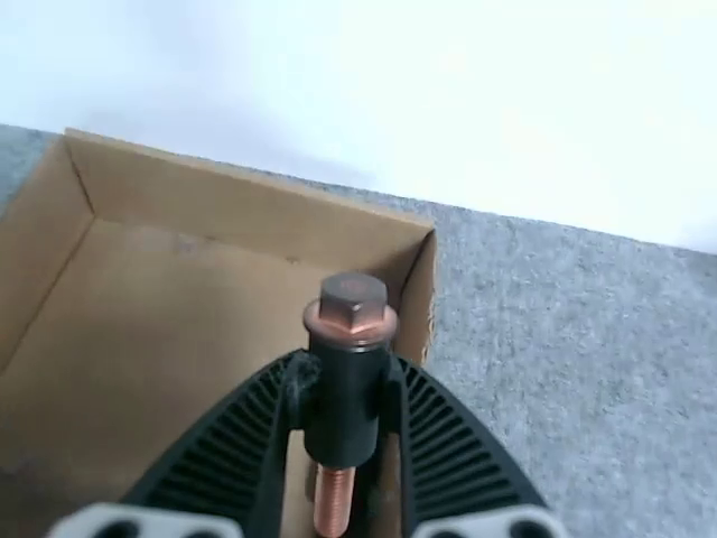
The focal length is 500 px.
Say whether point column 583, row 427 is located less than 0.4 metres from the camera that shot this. Yes
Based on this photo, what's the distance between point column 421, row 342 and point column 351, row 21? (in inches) 5.1
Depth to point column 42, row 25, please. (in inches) 8.3
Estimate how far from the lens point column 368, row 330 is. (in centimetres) 11.1
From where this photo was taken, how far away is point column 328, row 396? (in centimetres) 11.4
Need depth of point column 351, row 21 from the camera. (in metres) 0.201
